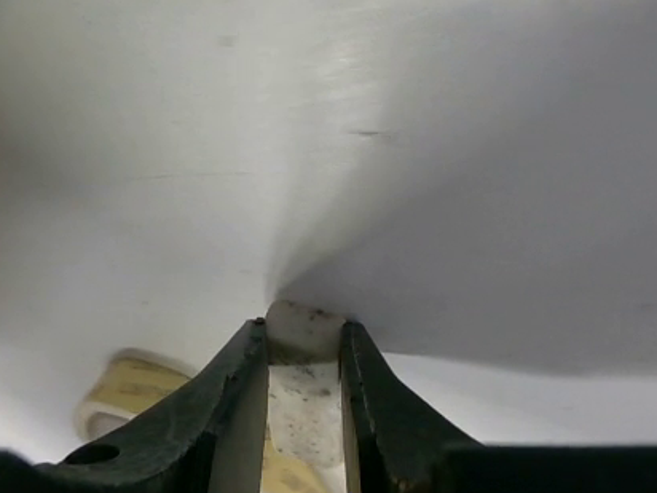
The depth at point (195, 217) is 6 inches.
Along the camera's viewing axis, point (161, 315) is 7 inches out.
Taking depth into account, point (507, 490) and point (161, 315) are 6 inches apart.
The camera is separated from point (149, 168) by 5 inches.
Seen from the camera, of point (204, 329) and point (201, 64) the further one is point (204, 329).
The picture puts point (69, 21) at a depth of 5 inches.
